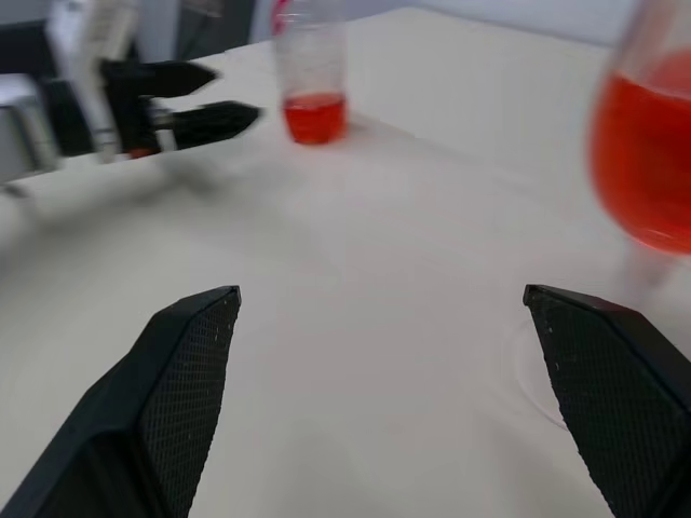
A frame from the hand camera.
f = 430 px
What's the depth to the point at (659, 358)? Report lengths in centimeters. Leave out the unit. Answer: 6.4
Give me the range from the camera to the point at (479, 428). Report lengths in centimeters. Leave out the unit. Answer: 18.8
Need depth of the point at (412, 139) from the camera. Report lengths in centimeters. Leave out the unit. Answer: 41.4
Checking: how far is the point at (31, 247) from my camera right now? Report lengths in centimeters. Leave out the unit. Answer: 31.1
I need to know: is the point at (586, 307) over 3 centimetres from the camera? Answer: yes
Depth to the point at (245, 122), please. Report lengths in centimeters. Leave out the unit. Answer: 36.1
